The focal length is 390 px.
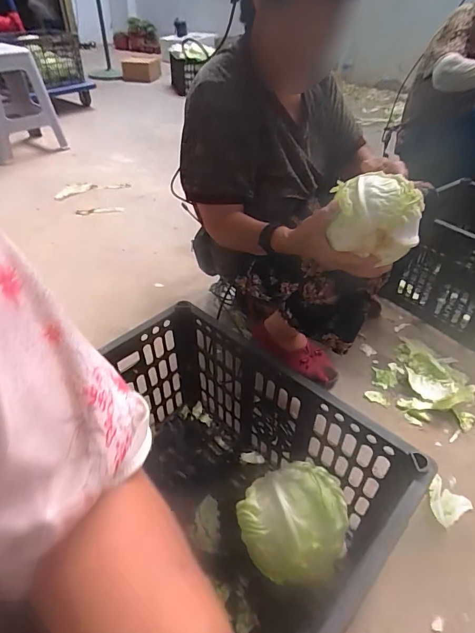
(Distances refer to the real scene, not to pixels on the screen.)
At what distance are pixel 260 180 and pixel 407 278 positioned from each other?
0.63 metres

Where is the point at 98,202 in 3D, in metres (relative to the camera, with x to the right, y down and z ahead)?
(-0.646, -0.531, 1.818)

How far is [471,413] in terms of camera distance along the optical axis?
0.88 meters

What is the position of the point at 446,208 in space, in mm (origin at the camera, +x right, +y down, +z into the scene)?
(698, -360, 1306)

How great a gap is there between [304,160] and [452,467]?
0.70 meters

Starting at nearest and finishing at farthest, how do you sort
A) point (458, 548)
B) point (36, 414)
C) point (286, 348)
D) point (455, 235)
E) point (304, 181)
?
point (36, 414) < point (458, 548) < point (304, 181) < point (286, 348) < point (455, 235)

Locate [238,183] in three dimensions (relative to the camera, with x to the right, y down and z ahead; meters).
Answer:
(0.003, -0.256, 0.748)

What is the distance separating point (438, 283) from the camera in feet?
3.68

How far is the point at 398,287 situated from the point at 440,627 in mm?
861

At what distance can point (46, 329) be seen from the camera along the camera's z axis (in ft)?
0.62

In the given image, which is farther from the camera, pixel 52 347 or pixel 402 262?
pixel 402 262

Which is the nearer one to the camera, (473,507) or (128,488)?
(128,488)

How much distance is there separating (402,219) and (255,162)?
348mm

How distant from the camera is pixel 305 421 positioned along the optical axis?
0.60 metres

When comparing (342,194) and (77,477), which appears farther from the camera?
(342,194)

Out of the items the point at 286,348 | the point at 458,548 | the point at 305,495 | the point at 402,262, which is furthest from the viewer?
the point at 402,262

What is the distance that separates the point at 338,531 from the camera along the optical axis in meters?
0.55

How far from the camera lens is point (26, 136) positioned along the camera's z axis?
7.691ft

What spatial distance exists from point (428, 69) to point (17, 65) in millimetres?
2074

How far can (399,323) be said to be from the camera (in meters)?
1.13

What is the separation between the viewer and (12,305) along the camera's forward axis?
6.84 inches

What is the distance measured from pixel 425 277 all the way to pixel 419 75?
1107 millimetres

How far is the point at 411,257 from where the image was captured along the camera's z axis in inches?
44.76
